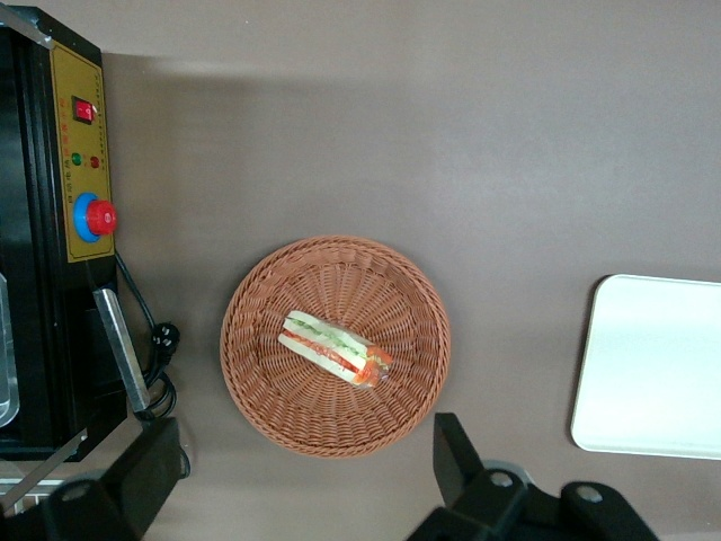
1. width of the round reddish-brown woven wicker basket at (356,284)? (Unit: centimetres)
Around 29.2 cm
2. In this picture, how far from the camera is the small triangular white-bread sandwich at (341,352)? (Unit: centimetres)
Around 51.0 cm
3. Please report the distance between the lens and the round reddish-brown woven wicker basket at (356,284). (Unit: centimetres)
Around 58.9 cm
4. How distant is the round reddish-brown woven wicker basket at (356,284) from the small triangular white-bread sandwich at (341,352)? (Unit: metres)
Around 0.111 m
